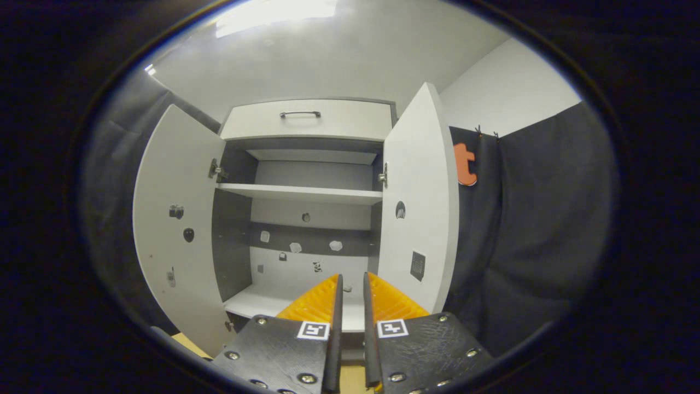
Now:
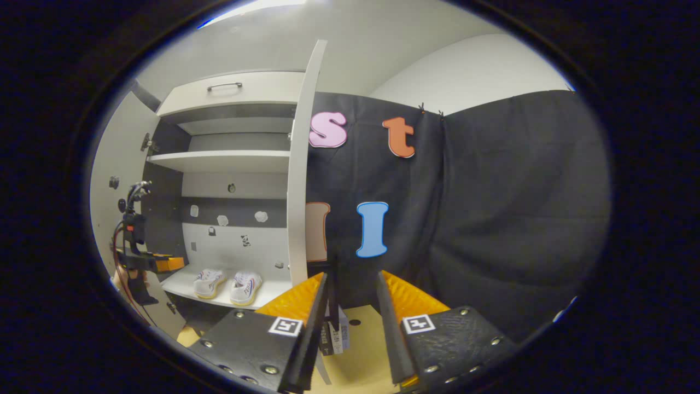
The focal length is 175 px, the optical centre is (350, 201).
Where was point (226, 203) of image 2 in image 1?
[299, 232]
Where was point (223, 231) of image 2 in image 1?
[295, 257]
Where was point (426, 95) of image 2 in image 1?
[479, 115]
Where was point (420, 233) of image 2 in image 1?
[479, 258]
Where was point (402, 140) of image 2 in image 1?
[465, 167]
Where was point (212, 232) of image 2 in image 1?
[283, 257]
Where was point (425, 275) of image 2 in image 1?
[477, 298]
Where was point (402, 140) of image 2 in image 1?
[465, 168]
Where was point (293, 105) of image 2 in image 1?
[379, 142]
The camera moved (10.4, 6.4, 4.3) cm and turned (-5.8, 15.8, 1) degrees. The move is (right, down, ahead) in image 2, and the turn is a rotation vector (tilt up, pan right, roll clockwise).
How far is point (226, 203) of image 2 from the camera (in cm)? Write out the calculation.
In image 1: (299, 232)
Lens distortion: too large to triangulate
Depth ≈ 54.3 cm
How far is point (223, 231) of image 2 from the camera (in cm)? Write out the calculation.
In image 1: (295, 257)
Lens distortion: too large to triangulate
Depth ≈ 53.5 cm
